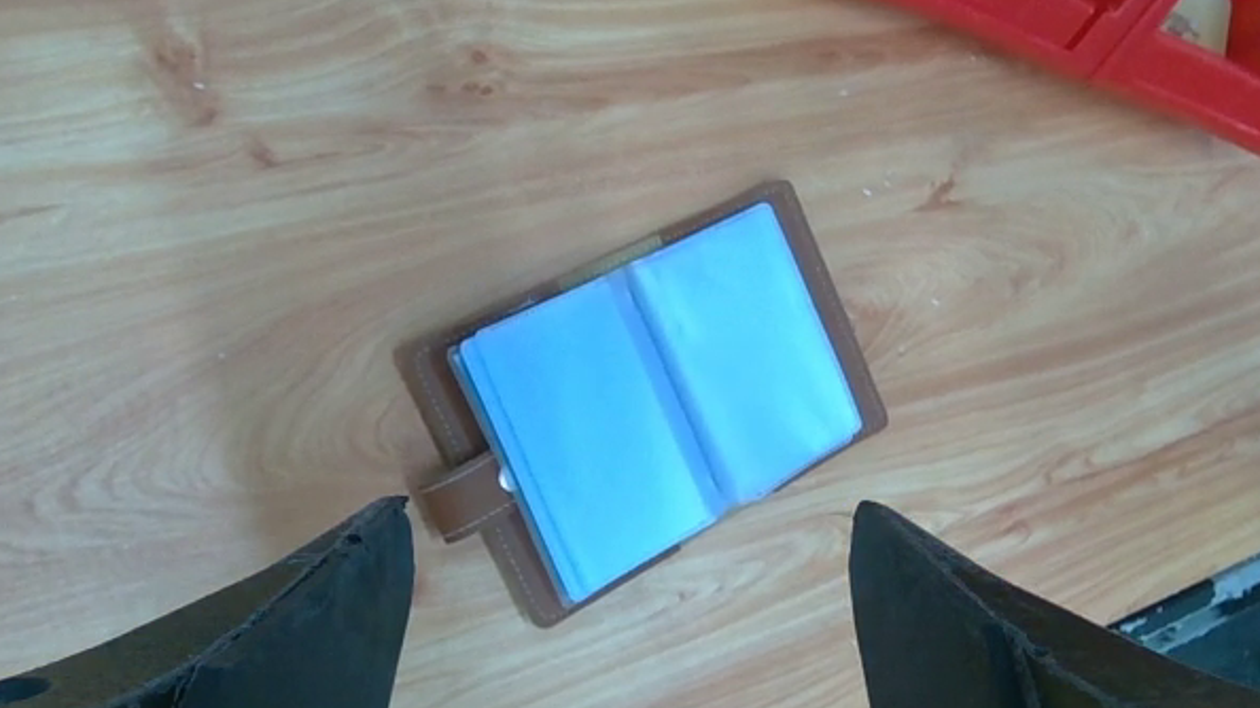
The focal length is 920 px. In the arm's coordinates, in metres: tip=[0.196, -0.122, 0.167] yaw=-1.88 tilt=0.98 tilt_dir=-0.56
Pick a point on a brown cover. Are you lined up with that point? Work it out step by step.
Brown cover: at (467, 505)
Where the gripper would land if it went straight down: (461, 482)
Gap right in the picture ≈ 0.002 m
Gap up in the picture ≈ -0.007 m
Picture right, in the arm's axes = (cos(yaw), sin(yaw)) = (cos(-1.88), sin(-1.88)) = (-0.304, -0.953)
Picture up, in the arm's axes = (-sin(yaw), cos(yaw)) = (0.953, -0.304)
Move = gap right × picture right + gap up × picture up = 0.002 × (-0.304, -0.953) + (-0.007) × (0.953, -0.304) = (-0.007, 0.000) m
Target = tip + move = (0.196, -0.122) + (-0.007, 0.000) = (0.189, -0.122) m
Distance to move = √((-0.007)² + 0.000²) = 0.007 m
Lined up (within 0.02 m)? 0.007 < 0.02, so yes
